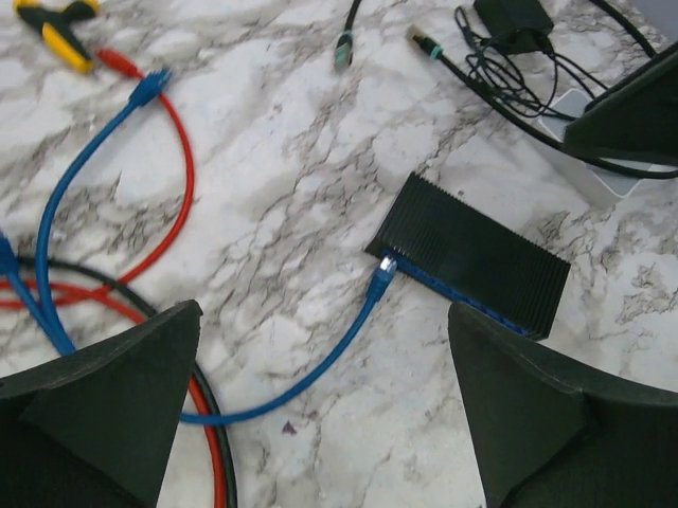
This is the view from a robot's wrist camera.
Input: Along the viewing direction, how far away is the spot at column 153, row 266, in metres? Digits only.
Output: 0.278
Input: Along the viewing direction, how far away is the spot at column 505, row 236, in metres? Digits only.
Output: 0.308
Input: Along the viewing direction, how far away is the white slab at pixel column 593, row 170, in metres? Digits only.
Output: 0.356
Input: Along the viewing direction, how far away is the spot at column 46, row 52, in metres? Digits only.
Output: 0.317
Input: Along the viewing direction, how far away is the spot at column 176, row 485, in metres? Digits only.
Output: 0.237
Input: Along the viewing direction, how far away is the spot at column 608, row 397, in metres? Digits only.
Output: 0.066
